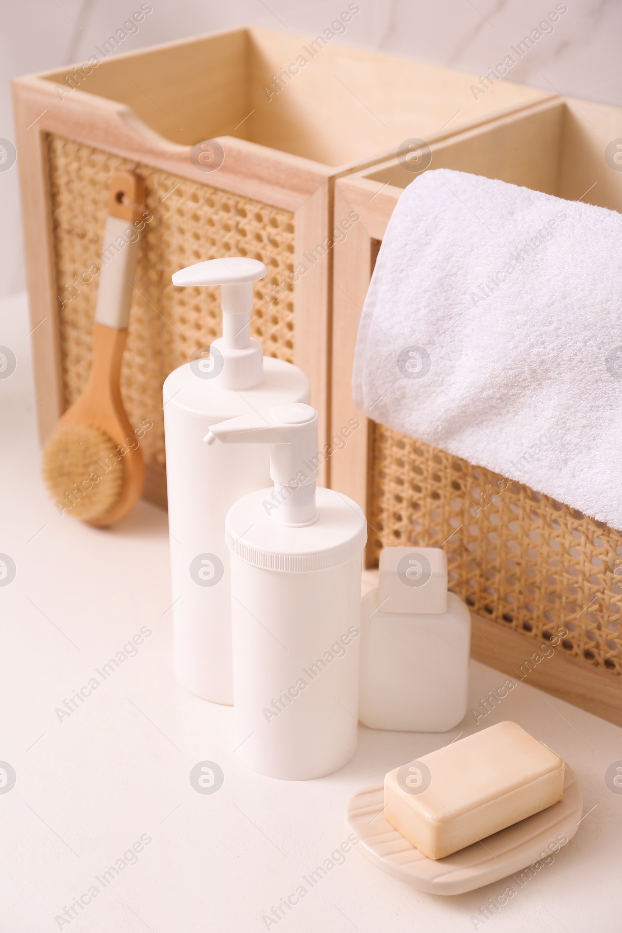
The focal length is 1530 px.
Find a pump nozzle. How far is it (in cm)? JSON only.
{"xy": [232, 315], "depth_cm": 70.7}
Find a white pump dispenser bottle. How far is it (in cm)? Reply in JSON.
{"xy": [214, 470], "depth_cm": 70.9}
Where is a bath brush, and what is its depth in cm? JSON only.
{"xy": [99, 413], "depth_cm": 86.9}
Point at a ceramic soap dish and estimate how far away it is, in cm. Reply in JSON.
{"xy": [470, 857], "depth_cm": 65.2}
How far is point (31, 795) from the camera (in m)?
0.699
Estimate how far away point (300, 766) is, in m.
0.708
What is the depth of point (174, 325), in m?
0.860
